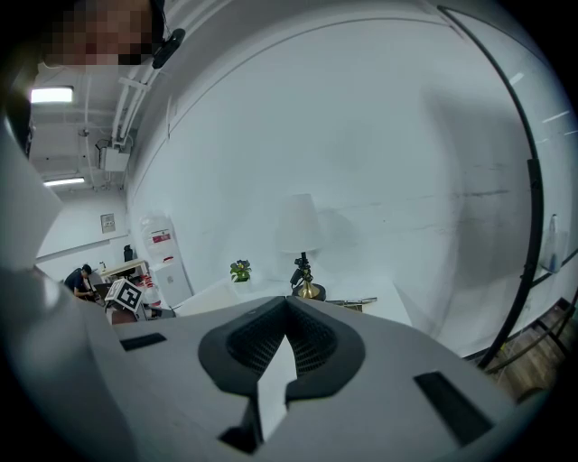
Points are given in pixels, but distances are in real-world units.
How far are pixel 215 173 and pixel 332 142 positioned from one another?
69.5 cm

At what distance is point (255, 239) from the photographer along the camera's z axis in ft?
2.274

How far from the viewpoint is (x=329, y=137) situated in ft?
1.551

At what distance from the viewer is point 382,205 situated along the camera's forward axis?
43.3 cm

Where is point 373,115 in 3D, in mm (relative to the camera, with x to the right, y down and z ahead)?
(342, -434, 383)

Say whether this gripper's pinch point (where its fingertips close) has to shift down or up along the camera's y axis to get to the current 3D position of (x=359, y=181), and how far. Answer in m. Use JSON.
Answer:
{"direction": "up", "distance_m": 0.222}

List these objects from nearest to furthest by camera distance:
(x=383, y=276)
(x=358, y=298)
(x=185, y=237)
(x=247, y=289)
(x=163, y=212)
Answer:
(x=358, y=298) → (x=383, y=276) → (x=247, y=289) → (x=185, y=237) → (x=163, y=212)

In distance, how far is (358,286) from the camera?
0.479m

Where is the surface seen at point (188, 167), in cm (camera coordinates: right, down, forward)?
(-79.0, -48.3, 90.6)

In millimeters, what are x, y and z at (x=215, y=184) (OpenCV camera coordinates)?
(-442, -266, 774)

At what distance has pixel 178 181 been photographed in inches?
39.38

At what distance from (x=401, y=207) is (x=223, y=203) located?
2.862ft

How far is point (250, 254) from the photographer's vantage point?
2.365 ft

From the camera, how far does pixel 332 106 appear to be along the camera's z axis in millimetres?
439

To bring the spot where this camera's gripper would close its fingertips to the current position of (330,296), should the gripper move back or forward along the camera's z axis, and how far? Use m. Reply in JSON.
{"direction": "forward", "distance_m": 0.357}

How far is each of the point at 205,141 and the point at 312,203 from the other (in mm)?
916

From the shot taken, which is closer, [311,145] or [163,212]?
[311,145]

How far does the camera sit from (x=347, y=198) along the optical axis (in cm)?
48.5

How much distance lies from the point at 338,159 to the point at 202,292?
3.037 ft

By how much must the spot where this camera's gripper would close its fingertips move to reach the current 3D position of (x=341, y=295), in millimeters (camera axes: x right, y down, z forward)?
(217, 205, 348)

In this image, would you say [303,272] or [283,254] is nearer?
[303,272]

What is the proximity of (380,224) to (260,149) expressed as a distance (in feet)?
2.060

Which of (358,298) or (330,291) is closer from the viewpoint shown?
(358,298)

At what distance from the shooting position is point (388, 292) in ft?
1.290

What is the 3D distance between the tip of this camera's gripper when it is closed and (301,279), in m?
0.419

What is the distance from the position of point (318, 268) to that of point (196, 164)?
3.522 feet

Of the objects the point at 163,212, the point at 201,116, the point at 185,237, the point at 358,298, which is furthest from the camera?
the point at 163,212
